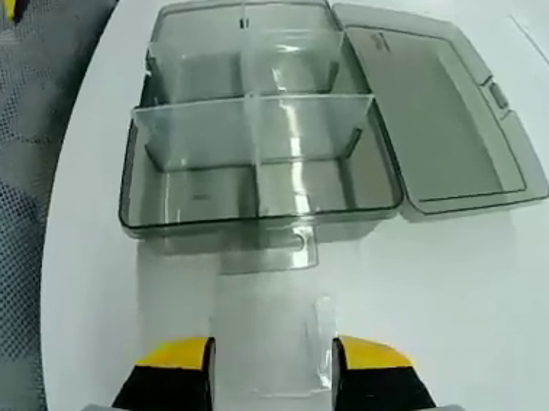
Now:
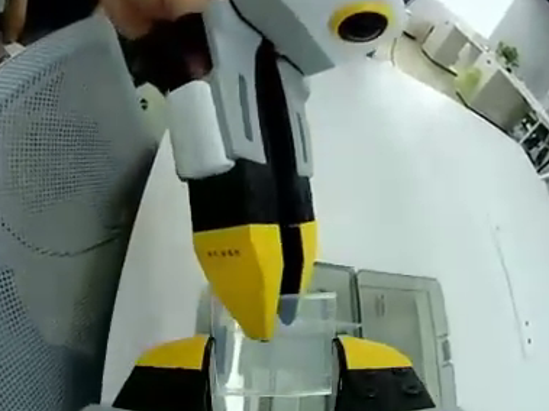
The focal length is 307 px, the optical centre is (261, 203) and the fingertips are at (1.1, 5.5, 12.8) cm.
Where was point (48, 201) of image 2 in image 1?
[4, 87]
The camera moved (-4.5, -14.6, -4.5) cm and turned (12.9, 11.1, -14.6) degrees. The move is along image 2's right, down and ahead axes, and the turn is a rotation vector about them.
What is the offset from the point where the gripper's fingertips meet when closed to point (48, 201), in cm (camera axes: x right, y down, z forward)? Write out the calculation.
In image 1: (4, 87)
Lens distortion: too large to triangulate
Depth ≈ 21.2 cm
Right of the camera ≈ -17.9 cm
Down from the camera ≈ -0.1 cm
From the fingertips = (right, down, depth) - fingertips = (-17.9, -0.1, 21.2) - (1.1, 5.5, 12.8) = (-19.0, -5.6, 8.4) cm
Between the fingers? no
